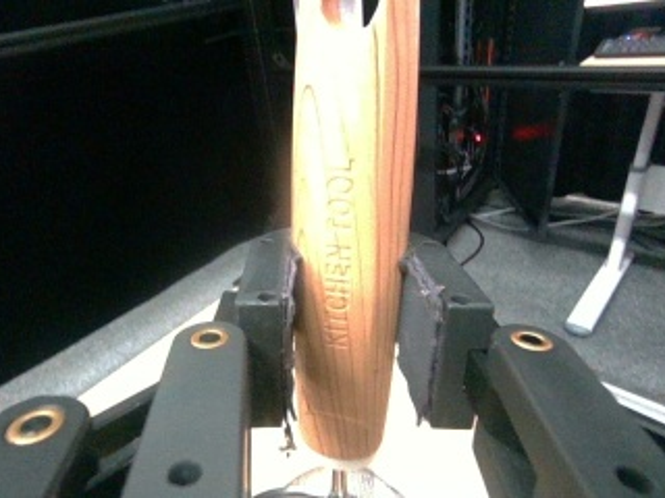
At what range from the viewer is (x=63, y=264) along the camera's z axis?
3.624 feet

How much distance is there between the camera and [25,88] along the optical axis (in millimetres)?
917

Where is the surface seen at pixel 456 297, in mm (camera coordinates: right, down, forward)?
(21, 8, 79)

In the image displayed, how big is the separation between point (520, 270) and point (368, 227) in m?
1.60

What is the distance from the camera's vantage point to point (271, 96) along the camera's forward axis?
47.56 inches

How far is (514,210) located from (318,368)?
6.377 feet

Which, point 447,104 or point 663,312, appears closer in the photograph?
point 663,312

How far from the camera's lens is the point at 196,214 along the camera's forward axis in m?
1.37

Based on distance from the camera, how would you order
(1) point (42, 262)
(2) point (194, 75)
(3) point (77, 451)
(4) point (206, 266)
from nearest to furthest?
1. (3) point (77, 451)
2. (1) point (42, 262)
3. (2) point (194, 75)
4. (4) point (206, 266)

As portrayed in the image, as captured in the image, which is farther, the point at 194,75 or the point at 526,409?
the point at 194,75

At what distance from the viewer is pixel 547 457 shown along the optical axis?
0.181 feet

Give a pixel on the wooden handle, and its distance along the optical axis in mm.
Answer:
[354,227], 90 mm

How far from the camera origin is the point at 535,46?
4.685 feet

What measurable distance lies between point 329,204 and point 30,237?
1182 millimetres

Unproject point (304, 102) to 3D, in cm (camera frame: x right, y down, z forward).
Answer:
(-0.6, -2.8, 8.7)

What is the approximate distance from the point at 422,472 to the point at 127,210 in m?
1.05

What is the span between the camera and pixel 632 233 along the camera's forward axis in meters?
1.65

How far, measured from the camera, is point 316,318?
98 millimetres
